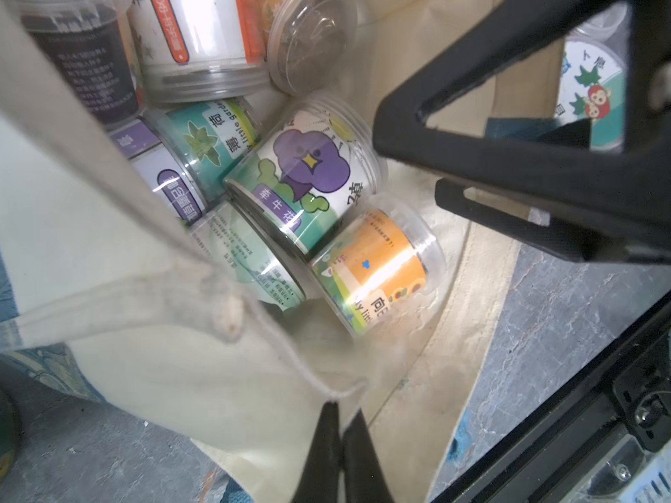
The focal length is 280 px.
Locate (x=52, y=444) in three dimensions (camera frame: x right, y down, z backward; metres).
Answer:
(-0.201, 0.129, -0.201)

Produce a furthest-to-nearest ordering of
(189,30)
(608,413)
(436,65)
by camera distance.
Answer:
(608,413) > (189,30) > (436,65)

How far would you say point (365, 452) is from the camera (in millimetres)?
69

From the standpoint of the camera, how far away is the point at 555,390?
0.26 metres

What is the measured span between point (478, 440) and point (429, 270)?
181 millimetres

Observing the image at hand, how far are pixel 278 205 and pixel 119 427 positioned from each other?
0.20 metres

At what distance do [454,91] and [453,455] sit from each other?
27.2 cm

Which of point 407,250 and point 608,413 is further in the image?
point 608,413

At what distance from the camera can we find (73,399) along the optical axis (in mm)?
207

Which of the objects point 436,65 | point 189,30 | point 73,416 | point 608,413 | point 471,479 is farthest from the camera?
point 608,413

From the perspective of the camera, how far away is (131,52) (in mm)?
139

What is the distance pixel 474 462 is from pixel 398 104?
0.28 m

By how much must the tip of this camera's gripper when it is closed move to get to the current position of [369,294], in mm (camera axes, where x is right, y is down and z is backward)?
(16, -31, -48)

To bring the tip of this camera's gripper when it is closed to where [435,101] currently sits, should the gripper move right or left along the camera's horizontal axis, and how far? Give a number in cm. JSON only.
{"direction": "right", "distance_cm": 2.7}

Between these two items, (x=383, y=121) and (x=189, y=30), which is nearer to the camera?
(x=383, y=121)

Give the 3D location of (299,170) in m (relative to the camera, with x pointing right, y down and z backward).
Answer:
(-0.020, -0.042, -0.158)

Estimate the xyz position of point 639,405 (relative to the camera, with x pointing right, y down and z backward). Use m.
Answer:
(0.283, 0.134, -0.256)

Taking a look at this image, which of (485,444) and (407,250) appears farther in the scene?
(485,444)

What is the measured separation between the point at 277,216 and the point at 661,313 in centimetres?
39.8

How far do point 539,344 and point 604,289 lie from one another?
9.4cm

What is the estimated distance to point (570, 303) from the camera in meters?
0.28

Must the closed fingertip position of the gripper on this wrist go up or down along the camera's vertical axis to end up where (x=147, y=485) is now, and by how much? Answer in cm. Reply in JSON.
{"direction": "down", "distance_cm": 10.9}

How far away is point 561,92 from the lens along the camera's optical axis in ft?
0.67

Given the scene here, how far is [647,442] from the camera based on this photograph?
25.6cm

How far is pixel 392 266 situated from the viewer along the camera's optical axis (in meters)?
0.15

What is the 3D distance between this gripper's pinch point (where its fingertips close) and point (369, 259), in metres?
0.07

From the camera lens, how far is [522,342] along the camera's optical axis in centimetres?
26.2
